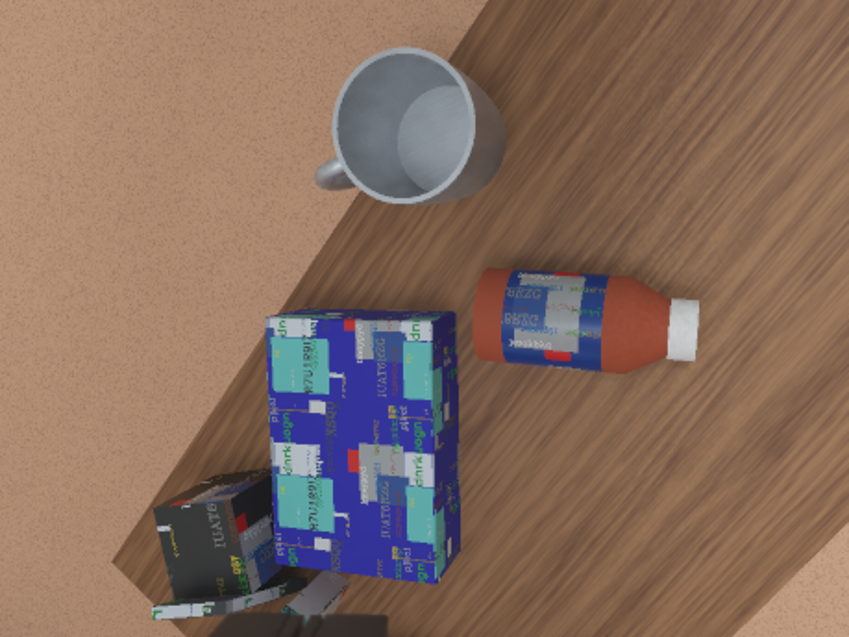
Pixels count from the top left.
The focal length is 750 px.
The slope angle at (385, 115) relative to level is 86°.
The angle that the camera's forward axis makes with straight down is 21°.
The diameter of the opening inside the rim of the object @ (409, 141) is 0.066 meters.
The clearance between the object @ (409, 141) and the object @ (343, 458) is 0.060 meters.
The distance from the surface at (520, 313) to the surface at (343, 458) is 0.129 meters.
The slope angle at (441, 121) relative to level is 0°.
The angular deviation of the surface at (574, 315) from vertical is 76°.
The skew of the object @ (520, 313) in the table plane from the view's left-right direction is 2°.
